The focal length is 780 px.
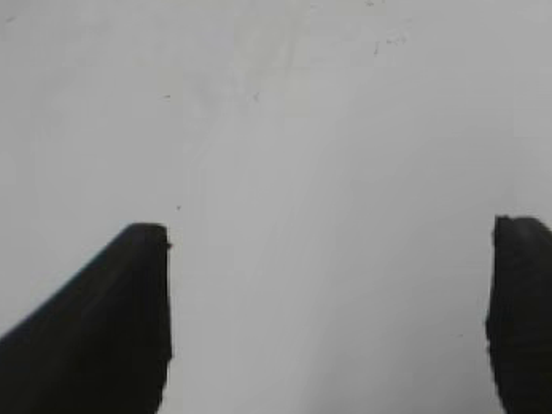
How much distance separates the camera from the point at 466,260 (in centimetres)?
35.8

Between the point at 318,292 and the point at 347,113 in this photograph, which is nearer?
the point at 318,292

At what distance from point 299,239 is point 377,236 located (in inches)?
1.44

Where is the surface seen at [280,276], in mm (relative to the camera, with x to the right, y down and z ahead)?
(2, 31, 361)

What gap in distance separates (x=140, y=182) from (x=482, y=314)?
0.175 metres

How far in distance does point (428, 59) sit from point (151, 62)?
6.05 inches

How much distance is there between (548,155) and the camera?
38.3 cm

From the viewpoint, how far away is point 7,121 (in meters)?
0.418

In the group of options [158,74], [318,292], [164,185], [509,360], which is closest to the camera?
[509,360]

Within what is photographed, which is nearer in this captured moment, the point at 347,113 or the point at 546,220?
the point at 546,220

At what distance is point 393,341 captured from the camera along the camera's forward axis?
34.1cm

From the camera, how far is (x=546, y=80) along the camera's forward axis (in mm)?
407

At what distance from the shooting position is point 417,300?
35.0cm

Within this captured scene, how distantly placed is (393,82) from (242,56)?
86mm

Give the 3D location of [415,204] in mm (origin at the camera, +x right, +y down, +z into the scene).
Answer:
(67, -1, 375)

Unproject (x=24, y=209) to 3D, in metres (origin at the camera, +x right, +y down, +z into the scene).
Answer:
(-0.120, 0.000, 0.390)

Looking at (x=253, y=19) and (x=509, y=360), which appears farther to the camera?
(x=253, y=19)

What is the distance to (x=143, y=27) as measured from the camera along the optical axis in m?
0.448

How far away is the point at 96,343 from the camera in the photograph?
91 millimetres

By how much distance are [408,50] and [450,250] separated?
0.412 feet

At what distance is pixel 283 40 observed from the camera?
43.6cm

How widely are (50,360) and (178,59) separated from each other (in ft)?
1.193

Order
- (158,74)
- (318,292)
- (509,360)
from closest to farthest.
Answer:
(509,360), (318,292), (158,74)
